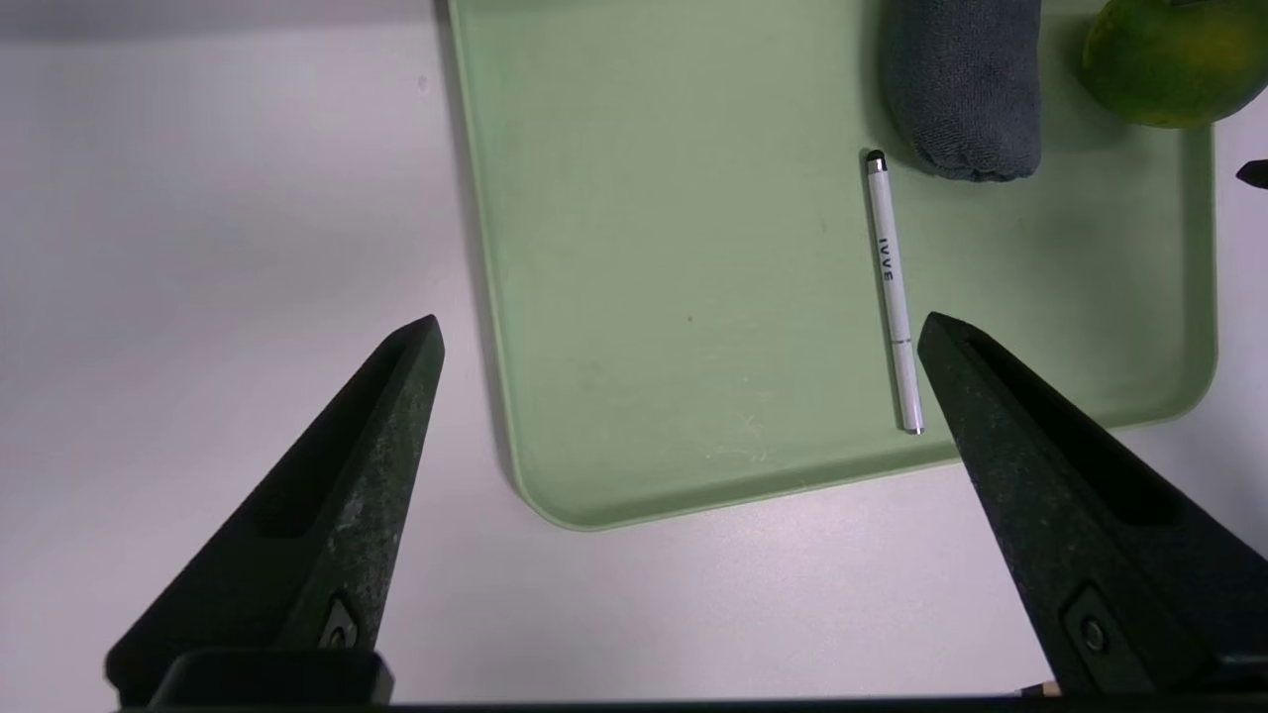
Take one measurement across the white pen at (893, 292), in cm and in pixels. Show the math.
Physical size ≈ 13.9 cm
Edge pixels: (873, 150), (914, 434)
Size in pixels = √((914 - 873)² + (434 - 150)²) = 287 px
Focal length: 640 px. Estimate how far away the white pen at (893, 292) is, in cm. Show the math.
Depth = focal length × physical size / size in pixels = 640 × 13.9 / 287 = 31.0 cm
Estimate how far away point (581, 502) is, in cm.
29.4
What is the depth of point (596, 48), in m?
0.281
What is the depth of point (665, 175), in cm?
29.0
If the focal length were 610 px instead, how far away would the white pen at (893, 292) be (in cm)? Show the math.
Depth = focal length × physical size / size in pixels = 610 × 13.9 / 287 = 29.5 cm
